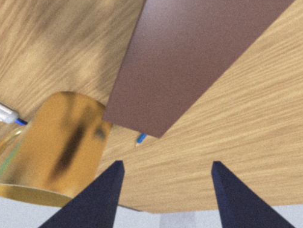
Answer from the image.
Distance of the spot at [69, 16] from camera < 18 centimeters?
Yes
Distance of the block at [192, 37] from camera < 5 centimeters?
No
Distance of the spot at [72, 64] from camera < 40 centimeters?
Yes
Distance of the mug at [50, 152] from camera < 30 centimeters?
Yes
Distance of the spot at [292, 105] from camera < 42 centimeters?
Yes
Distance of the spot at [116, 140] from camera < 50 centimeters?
Yes
